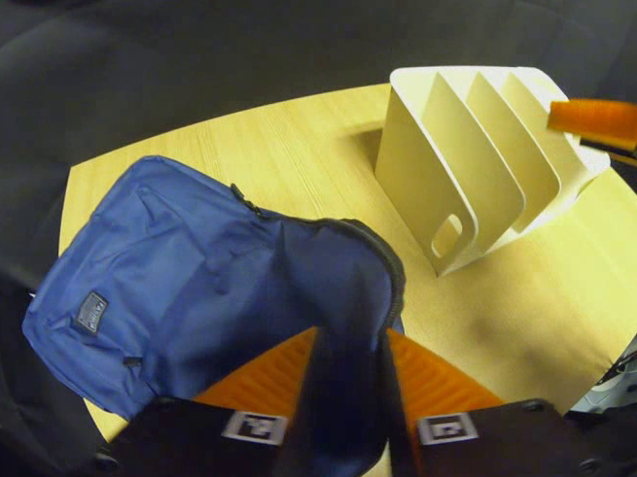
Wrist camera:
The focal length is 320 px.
Q: How distant is the white bookshelf @ (x=481, y=153) from the point at (x=584, y=78)?
A: About 1166 mm
Q: So how far away from us is the point at (x=584, y=78) in this picture?
A: About 759 mm
Q: Which has the lower depth value, the point at (x=498, y=281) or the blue schoolbag @ (x=190, y=281)?
A: The blue schoolbag @ (x=190, y=281)
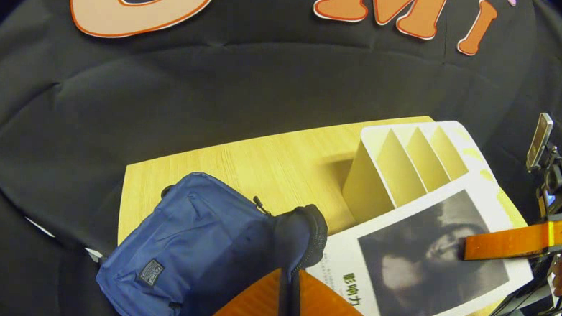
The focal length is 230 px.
Q: How distant is the wooden table @ (x=270, y=164) from the white slotted bookshelf @ (x=399, y=164)?
A: About 321 mm
Q: So how far away from us is the wooden table @ (x=270, y=164) in this picture?
A: About 599 mm
Q: Which has the lower depth value, the white slotted bookshelf @ (x=399, y=164) or the blue schoolbag @ (x=184, y=258)?
A: The blue schoolbag
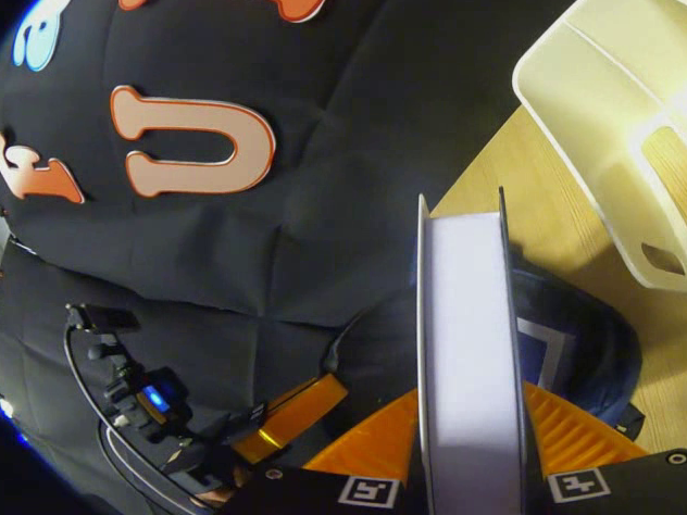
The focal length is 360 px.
Q: How distant is the point at (x=344, y=22) from the open schoolbag @ (x=582, y=342)?
A: About 515 mm
Q: So how far away from us is the open schoolbag @ (x=582, y=342) in this picture?
A: About 293 mm
Q: Which has the lower depth value, the point at (x=327, y=484) or the point at (x=344, y=22)?
A: The point at (x=327, y=484)
